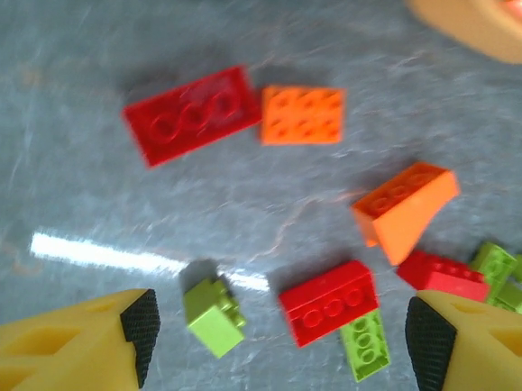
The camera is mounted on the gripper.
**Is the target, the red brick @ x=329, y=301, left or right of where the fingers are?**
The answer is right.

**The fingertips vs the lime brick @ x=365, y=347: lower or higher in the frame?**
The fingertips are higher in the frame.

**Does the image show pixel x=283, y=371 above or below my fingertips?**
Pixel x=283, y=371 appears below the fingertips in the image.

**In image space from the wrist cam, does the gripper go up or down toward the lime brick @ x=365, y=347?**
It's down.

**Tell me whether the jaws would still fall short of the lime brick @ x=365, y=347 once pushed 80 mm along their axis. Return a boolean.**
true

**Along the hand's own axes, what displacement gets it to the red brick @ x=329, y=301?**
You'd move 31 mm to the right, 104 mm down and 105 mm forward.

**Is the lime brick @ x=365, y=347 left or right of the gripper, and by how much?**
Looks like 63 mm to the right.

